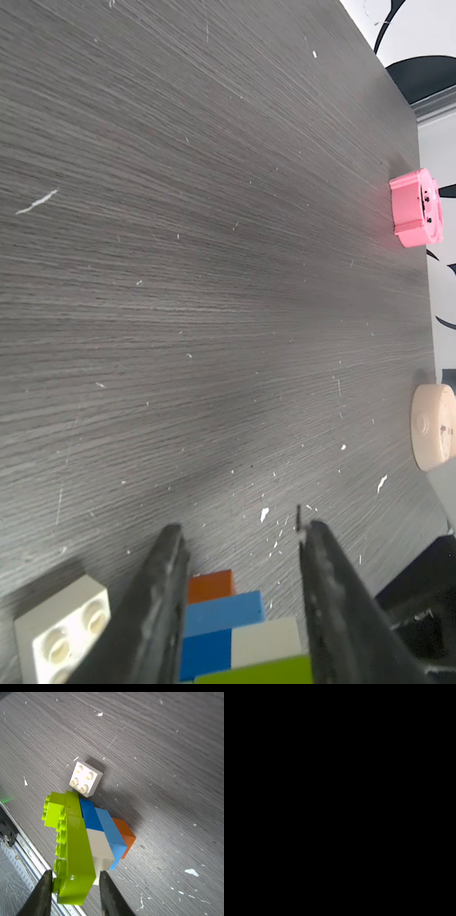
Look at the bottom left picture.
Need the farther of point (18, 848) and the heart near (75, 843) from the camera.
point (18, 848)
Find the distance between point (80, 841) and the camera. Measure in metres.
0.092 m
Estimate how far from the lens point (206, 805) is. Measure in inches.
5.5 in
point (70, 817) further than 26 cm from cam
no
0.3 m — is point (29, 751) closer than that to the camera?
yes
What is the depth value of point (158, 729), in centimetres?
13.7 cm
